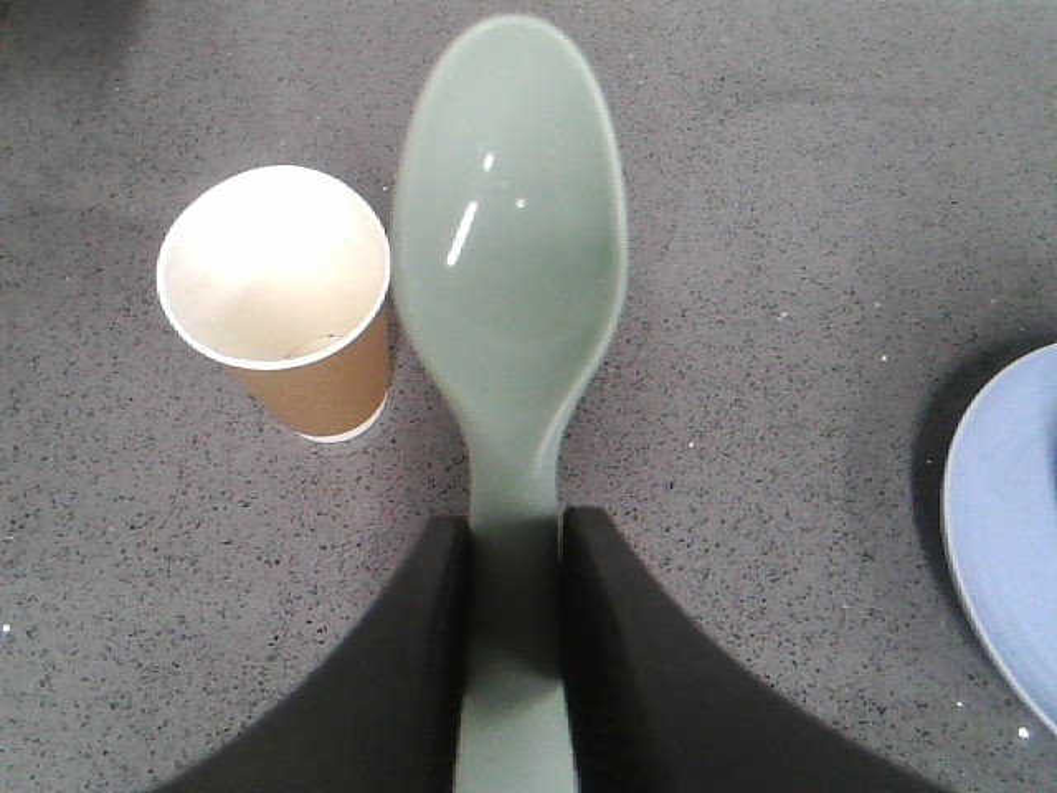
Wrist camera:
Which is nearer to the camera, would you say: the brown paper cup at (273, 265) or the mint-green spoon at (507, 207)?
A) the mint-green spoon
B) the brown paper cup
A
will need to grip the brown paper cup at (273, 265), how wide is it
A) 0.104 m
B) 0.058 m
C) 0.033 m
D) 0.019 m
A
